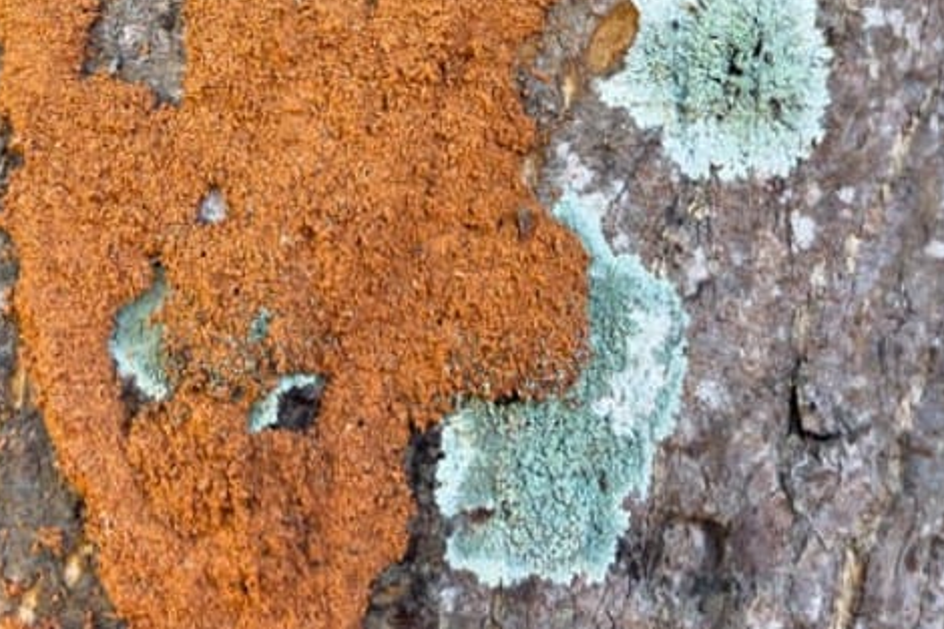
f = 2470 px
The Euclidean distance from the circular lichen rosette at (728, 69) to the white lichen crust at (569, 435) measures 65 mm.
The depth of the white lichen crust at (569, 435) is 395 mm.
